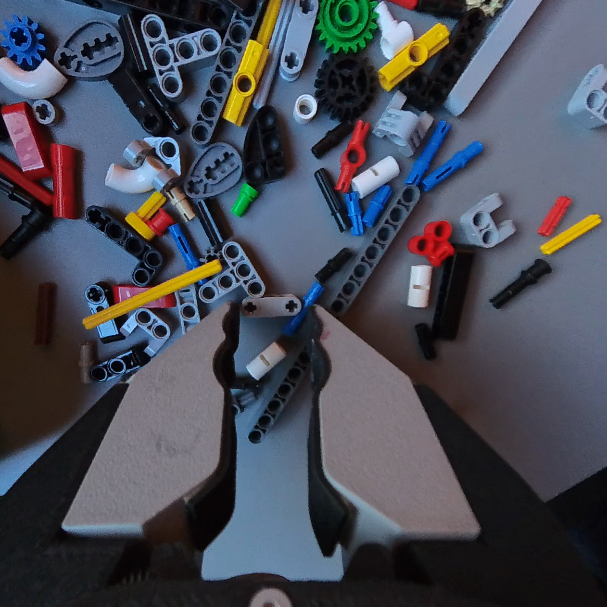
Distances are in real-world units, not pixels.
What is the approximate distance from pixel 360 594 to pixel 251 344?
0.384 feet

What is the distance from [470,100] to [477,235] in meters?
0.046

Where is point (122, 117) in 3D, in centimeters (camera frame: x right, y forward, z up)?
(-6.5, 13.9, 6.4)

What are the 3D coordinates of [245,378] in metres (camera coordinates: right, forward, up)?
(-0.025, 0.158, -0.032)

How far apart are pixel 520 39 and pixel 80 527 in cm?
19.7

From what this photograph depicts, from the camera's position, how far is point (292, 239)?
0.155 meters

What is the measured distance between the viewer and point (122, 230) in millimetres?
141

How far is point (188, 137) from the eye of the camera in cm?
14.3

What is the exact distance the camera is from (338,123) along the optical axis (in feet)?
0.494

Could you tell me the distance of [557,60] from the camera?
0.159m

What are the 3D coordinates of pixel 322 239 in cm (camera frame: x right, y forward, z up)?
(0.6, 15.7, 2.4)

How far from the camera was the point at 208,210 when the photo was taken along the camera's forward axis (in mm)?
141

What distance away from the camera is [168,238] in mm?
147

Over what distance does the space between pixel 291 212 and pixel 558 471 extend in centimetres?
17.8

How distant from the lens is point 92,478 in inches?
2.57

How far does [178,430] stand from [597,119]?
0.584 feet

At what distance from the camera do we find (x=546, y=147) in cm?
16.4
